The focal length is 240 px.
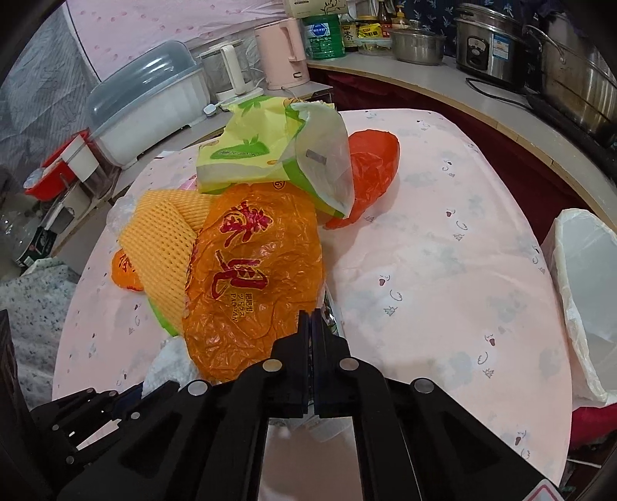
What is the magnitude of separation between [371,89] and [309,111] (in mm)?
565

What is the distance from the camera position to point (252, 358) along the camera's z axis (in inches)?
4.86

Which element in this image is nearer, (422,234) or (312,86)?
(422,234)

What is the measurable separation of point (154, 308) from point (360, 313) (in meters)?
0.172

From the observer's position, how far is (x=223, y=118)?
55.0 cm

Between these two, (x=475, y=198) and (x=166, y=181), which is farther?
(x=166, y=181)

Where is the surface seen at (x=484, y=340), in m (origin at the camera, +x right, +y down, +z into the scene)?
(0.130, 0.061, 0.136)

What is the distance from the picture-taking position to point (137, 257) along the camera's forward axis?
17.3cm

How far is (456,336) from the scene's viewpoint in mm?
145

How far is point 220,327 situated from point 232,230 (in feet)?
0.191

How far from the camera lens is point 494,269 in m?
0.163

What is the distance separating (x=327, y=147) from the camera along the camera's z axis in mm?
145

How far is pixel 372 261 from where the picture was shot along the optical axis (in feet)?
0.639

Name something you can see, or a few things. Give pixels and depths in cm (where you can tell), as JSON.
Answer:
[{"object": "orange bag", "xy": [251, 277], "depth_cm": 13.5}, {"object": "white-lined bin", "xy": [586, 293]}]

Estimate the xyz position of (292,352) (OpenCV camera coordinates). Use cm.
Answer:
(-0.7, 3.6, 8.8)

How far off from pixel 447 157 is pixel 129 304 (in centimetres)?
43.6

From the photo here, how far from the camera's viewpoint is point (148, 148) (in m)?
0.583

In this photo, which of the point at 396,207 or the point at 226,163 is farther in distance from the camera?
the point at 396,207
